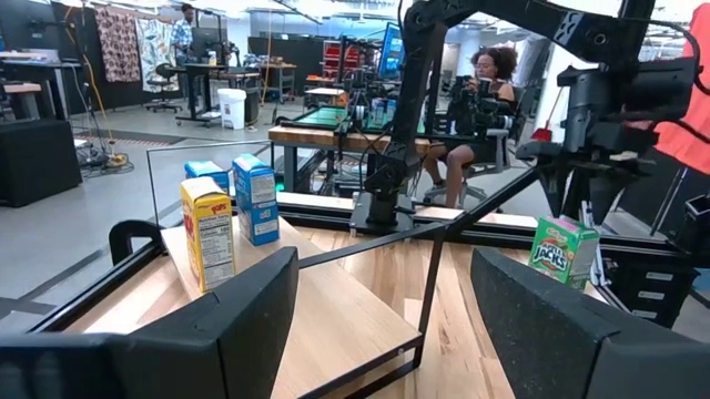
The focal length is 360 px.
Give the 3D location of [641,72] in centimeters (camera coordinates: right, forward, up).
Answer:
(37.5, 46.8, 17.1)

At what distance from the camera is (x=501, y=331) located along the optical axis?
0.089 meters

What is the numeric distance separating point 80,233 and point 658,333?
2.837m

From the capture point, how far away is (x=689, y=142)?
2.755 metres

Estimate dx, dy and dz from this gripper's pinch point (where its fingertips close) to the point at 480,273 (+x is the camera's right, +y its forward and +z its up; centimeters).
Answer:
(2.4, -0.9, -0.1)

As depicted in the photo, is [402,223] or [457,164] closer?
[402,223]

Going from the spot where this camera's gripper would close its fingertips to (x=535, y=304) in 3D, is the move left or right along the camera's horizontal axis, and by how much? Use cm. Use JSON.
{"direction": "right", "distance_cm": 2.8}

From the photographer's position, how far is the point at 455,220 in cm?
71.0

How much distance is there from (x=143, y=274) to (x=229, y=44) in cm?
500.2

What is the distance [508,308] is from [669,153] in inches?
150.36

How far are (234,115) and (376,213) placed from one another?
15.063 ft

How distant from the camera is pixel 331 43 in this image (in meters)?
4.668

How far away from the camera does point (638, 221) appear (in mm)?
3112

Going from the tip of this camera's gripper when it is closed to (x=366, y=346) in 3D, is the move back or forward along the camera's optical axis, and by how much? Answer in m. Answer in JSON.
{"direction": "forward", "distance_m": 0.267}

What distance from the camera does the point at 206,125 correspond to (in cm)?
500.2

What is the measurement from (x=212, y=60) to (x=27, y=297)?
12.778 ft

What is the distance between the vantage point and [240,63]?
496.7 centimetres

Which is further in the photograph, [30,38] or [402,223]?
[30,38]

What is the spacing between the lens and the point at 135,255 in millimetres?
564

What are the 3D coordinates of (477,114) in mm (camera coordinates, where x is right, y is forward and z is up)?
(600, 1787, 436)

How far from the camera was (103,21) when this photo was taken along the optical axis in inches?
157.63

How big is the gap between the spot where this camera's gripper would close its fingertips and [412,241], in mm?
614

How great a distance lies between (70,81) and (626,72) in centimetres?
469.8

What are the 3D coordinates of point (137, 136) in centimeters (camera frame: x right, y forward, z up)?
(-260.3, 421.1, 77.2)

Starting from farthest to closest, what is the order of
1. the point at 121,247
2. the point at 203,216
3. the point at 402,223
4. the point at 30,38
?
the point at 30,38, the point at 402,223, the point at 121,247, the point at 203,216

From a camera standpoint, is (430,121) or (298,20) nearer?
(430,121)

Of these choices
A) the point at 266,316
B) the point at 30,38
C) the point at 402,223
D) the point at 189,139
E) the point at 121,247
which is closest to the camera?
the point at 266,316
